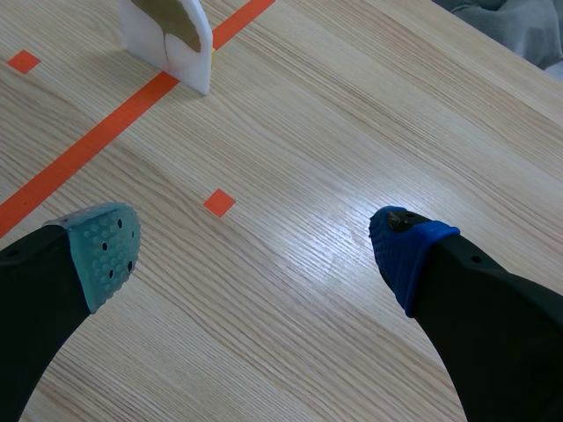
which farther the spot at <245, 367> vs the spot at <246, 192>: the spot at <246, 192>
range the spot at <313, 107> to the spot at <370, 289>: 18.6 cm
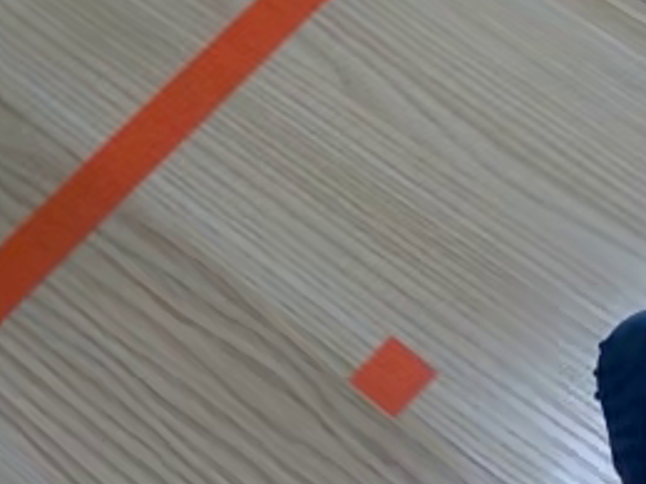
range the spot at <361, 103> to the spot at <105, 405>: 13.5 cm
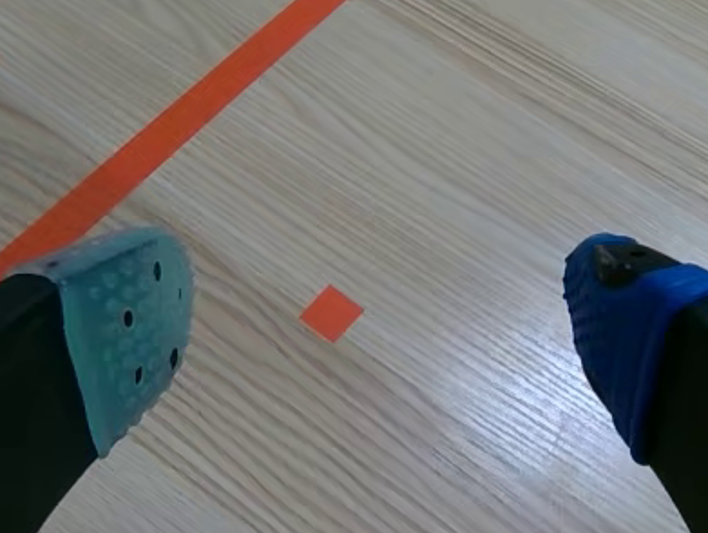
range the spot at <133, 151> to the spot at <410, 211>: 13.1 cm
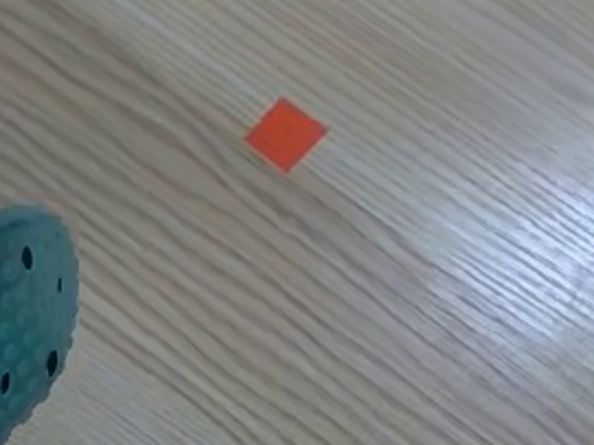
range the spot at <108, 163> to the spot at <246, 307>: 6.4 cm
